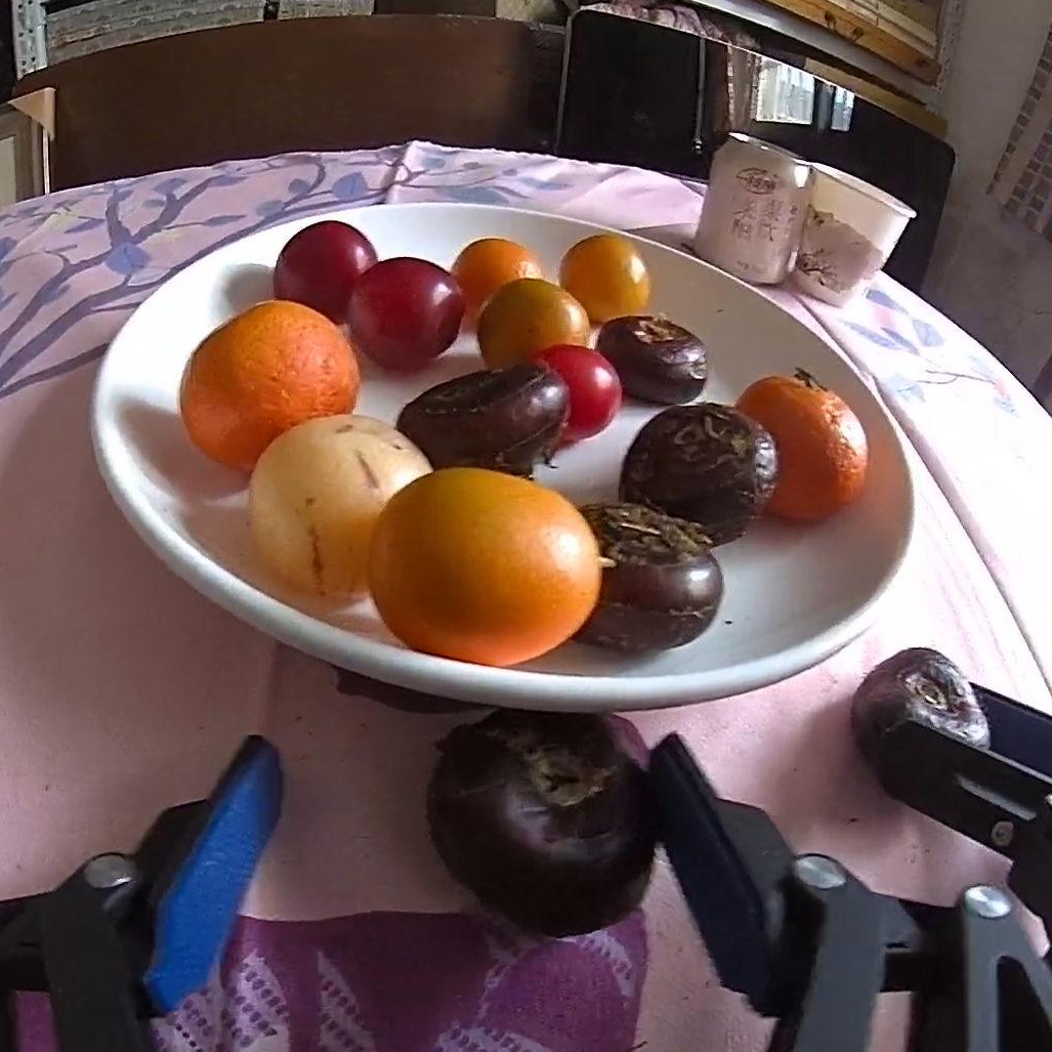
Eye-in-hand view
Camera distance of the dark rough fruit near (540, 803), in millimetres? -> About 100 mm.
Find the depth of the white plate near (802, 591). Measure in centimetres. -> About 14.6 cm.
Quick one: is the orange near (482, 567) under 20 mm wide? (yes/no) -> No.
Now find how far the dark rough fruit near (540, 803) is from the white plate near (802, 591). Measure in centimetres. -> About 9.5 cm.
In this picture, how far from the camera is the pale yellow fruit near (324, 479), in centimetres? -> About 11.8 cm.
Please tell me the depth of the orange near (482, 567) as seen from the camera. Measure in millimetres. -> About 98 mm.
